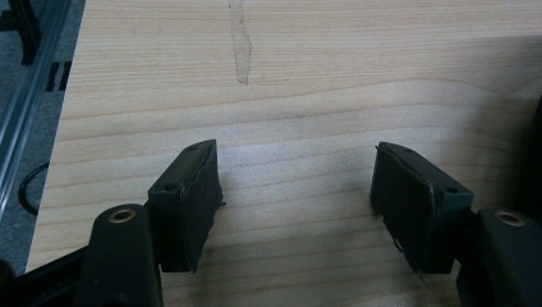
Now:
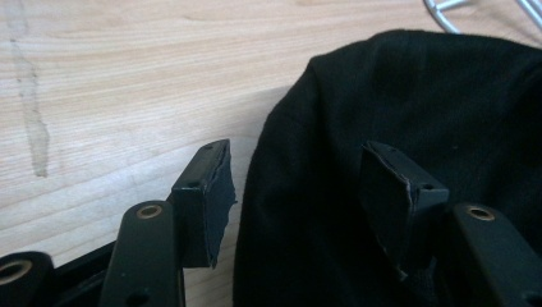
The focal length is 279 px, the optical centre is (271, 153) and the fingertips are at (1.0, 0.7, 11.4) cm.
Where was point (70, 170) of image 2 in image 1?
[271, 83]
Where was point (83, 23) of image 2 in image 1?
out of view
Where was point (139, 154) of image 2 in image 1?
[343, 80]
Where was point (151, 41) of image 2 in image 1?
out of view
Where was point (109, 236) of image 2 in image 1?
[307, 158]
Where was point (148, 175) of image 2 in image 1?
[353, 105]
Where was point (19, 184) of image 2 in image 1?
[222, 87]
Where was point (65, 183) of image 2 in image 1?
[265, 95]
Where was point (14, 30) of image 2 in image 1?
out of view
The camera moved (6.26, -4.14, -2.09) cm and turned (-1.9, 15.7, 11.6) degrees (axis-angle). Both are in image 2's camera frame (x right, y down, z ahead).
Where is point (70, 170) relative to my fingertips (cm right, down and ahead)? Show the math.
In image 1: (271, 83)
Lens distortion: small
With the camera's turn undone = (271, 83) rotated by (1.9, -15.7, -11.6) degrees = (177, 79)
Parallax in x = 177 - 70 = 107 px
Pixels from centre = 177 - 271 = -94 px
Depth = (focal length * move right - pixels from centre * move ahead) / parallax = (279 * 6.26 - (-94) * (-2.09)) / 107 = (1746.54 - 196.46) / 107 = 1550.08 / 107 = 14.5 cm
Right of the camera = (x - centre x) * depth / focal length = (70 - 271) * 14.5 / 279 = -10.4 cm
Down from the camera = (y - centre y) * depth / focal length = (170 - 153) * 14.5 / 279 = 0.9 cm
From the fingertips = (right, down, depth) - fingertips = (-10.4, 0.9, 14.5) - (1.0, 0.7, 11.4) = (-11.4, 0.2, 3.1) cm
Between the fingers? no
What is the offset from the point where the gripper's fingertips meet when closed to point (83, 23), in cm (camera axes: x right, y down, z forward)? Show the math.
In image 1: out of view, so can't triangulate
Depth ~ 18.2 cm
Right of the camera ~ -12.4 cm
Down from the camera ~ -8.6 cm
From the fingertips = (right, down, depth) - fingertips = (-12.4, -8.6, 18.2) - (1.0, 0.7, 11.4) = (-13.4, -9.3, 6.8) cm
Between the fingers? no
